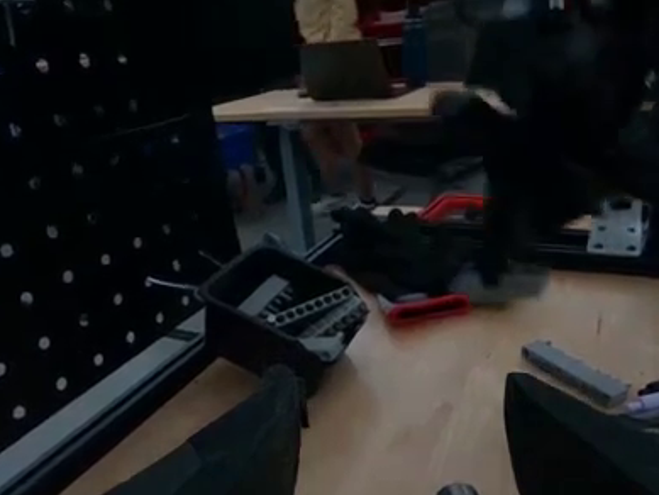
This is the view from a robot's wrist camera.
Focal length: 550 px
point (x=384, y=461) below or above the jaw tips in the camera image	below
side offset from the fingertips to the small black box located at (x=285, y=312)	6 cm left
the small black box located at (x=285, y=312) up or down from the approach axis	down
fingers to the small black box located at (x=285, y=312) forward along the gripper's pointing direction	30 cm
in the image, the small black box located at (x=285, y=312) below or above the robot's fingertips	above
